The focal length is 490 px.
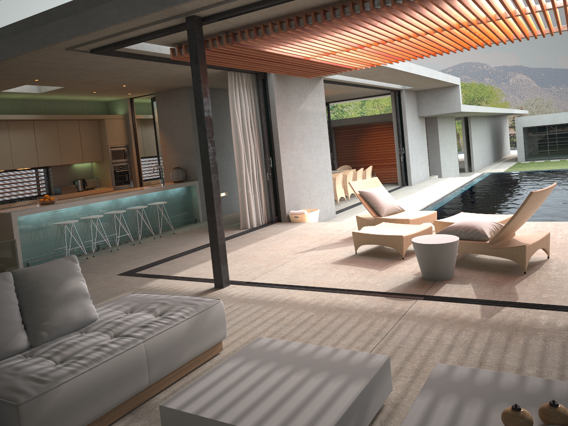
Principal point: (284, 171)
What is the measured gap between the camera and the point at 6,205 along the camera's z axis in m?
9.13

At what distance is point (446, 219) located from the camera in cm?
671

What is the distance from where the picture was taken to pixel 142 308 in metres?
3.63

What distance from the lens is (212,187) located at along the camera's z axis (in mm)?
5290

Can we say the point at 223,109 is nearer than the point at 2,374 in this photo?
No

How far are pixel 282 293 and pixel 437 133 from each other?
54.6 feet

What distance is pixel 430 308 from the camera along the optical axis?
414 centimetres

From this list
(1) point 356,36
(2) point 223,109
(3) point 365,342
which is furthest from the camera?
(2) point 223,109

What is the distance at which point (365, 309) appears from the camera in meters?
4.26

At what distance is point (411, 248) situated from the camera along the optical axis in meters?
6.40

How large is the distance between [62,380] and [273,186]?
23.7 feet

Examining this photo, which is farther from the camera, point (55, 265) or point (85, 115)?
point (85, 115)

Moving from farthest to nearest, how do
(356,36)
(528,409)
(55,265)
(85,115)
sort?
(85,115) > (356,36) > (55,265) > (528,409)

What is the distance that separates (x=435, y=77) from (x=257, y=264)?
32.4 feet

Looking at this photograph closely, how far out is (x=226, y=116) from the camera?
38.2 feet

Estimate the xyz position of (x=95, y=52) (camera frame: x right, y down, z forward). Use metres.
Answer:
(-2.42, -1.53, 6.27)

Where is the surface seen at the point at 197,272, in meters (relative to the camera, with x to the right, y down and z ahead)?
(-1.11, 1.29, 6.26)

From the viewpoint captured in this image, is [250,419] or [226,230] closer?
[250,419]

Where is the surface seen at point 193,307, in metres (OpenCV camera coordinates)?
(-0.64, 0.96, 3.48)

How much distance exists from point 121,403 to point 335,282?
2.83 meters

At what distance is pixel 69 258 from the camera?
3.44m

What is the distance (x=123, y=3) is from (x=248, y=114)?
4316mm

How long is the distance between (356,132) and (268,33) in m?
16.9
